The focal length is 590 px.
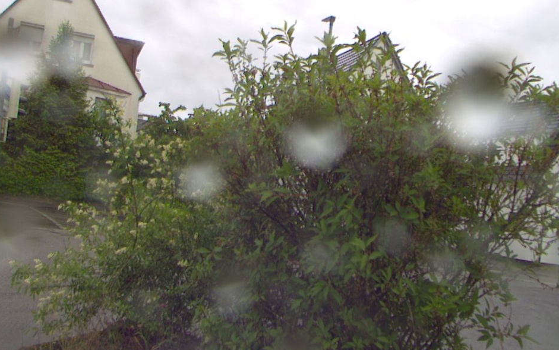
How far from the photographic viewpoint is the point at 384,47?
7.61 ft

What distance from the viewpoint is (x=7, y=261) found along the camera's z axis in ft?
24.7

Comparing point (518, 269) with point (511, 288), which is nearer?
point (511, 288)

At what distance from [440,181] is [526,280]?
2.47 ft

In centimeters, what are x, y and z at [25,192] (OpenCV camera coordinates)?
(-1050, 69, 2380)

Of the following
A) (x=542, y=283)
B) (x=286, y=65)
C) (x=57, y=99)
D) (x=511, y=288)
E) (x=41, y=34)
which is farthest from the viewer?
(x=41, y=34)

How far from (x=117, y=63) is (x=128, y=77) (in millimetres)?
763

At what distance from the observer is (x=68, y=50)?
24950mm

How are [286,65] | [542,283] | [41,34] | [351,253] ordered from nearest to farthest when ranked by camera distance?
1. [351,253]
2. [542,283]
3. [286,65]
4. [41,34]

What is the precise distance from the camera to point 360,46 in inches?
91.7

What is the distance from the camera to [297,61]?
8.69 ft

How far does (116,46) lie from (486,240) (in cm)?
2771

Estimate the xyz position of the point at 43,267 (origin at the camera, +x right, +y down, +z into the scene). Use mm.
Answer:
(-3071, 1154, 7450)

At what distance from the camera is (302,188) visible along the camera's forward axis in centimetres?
238

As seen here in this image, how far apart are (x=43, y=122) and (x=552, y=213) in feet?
80.9

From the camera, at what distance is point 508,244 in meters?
2.44

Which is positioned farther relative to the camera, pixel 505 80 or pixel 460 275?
pixel 505 80

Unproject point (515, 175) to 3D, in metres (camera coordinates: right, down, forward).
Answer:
(1.06, 0.01, 2.70)

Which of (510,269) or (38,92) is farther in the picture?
(38,92)

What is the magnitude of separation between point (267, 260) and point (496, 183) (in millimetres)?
1149

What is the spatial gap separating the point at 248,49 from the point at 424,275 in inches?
48.1

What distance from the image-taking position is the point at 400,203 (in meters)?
2.20

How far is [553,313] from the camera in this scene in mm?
8418
